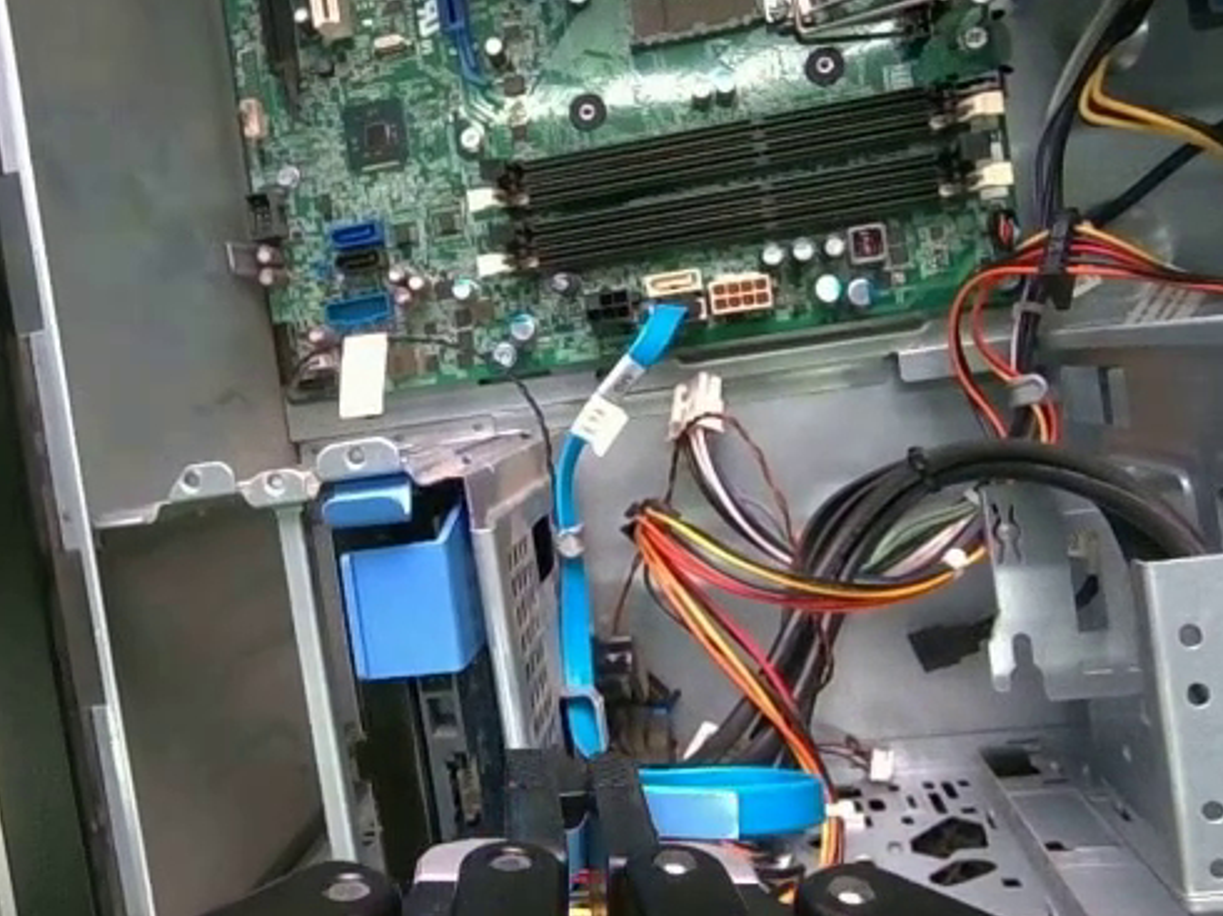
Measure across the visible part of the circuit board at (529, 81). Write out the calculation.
Real span ≈ 24.6 cm
Edges: (240, 101), (1000, 50)
Span in the image = sqrt((1000 - 240)^2 + (101 - 50)^2) = 762 px
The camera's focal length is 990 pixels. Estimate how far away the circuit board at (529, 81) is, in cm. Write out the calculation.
Depth = focal length * real span / span in the image = 990 * 24.6 / 762 = 32.0 cm
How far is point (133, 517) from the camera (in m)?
0.208
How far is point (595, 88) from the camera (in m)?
0.322
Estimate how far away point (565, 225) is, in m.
0.320
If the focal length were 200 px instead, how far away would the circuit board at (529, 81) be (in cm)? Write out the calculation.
Depth = focal length * real span / span in the image = 200 * 24.6 / 762 = 6.5 cm
